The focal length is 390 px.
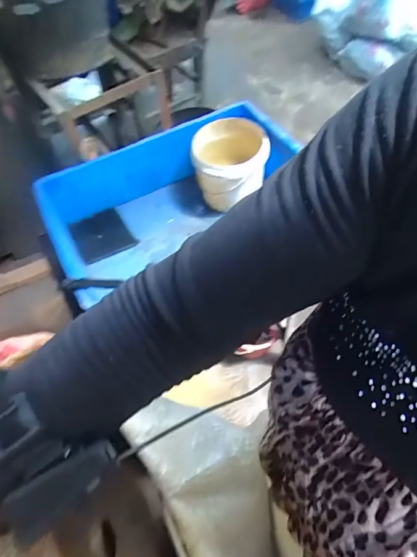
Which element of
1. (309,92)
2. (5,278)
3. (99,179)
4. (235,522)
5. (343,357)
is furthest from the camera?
(309,92)

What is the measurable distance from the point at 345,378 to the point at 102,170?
29.58 inches

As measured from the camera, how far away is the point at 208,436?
1.971 ft

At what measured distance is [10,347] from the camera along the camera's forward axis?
51.3 centimetres

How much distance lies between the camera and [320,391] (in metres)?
0.246

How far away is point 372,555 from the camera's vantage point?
0.215 metres

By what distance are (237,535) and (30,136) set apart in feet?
4.411

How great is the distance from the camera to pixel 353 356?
238 mm

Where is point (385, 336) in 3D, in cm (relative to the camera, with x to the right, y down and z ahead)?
(10.1, 3.3, 22.2)

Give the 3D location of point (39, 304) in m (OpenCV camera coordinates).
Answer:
(-0.735, 0.111, 1.693)

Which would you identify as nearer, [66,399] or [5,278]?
[66,399]

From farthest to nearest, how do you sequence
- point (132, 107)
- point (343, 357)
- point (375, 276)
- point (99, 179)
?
1. point (132, 107)
2. point (99, 179)
3. point (343, 357)
4. point (375, 276)

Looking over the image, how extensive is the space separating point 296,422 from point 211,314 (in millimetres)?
88

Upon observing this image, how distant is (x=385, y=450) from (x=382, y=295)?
86 mm

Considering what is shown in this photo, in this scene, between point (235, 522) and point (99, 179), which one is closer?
point (235, 522)

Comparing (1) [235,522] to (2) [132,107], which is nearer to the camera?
(1) [235,522]

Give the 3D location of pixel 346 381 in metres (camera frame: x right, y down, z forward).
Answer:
(0.083, 0.062, 0.235)

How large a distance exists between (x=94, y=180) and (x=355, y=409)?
30.22 inches

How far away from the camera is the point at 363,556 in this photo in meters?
0.219

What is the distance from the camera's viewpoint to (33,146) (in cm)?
139.2

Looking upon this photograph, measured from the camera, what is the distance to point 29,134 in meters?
1.344

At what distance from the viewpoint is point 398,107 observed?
0.592 ft

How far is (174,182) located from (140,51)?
4.438 feet
